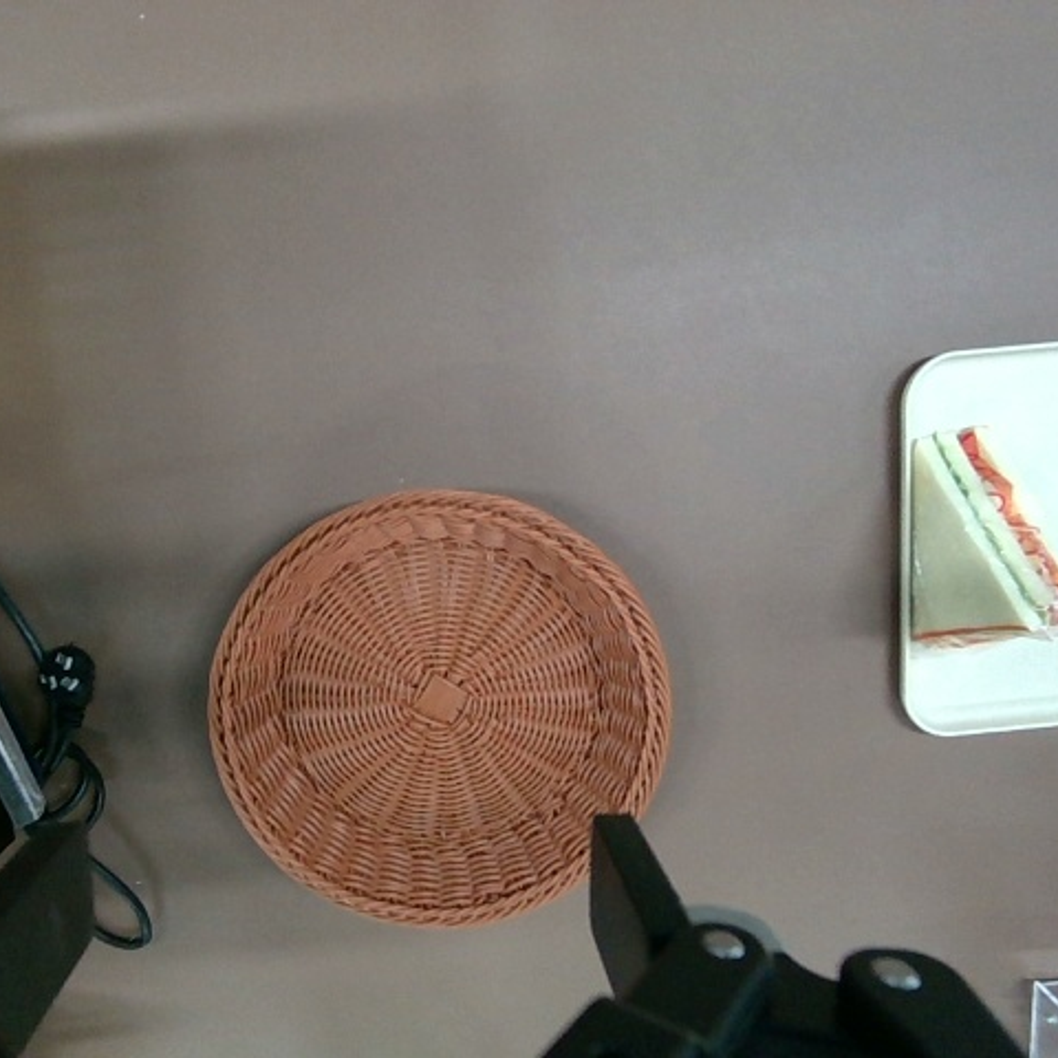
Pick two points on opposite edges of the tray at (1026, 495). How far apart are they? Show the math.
Real span ≈ 26.5 cm
Edges: (1026, 347), (1026, 728)
Span in pixels = 728 − 347 = 381 px
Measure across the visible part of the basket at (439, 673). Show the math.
Real span ≈ 29.0 cm
Edges: (281, 865), (595, 550)
Span in pixels = √((595 − 281)² + (865 − 550)²) = 445 px
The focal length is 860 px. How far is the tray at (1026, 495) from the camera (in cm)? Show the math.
Depth = focal length × real span / span in pixels = 860 × 26.5 / 381 = 59.8 cm
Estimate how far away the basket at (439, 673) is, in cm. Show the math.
Depth = focal length × real span / span in pixels = 860 × 29.0 / 445 = 56.0 cm
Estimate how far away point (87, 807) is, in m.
0.60
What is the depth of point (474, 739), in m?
0.59
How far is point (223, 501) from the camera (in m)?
0.57
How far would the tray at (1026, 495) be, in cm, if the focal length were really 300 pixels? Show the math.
Depth = focal length × real span / span in pixels = 300 × 26.5 / 381 = 20.9 cm
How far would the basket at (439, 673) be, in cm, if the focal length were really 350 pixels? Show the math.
Depth = focal length × real span / span in pixels = 350 × 29.0 / 445 = 22.8 cm
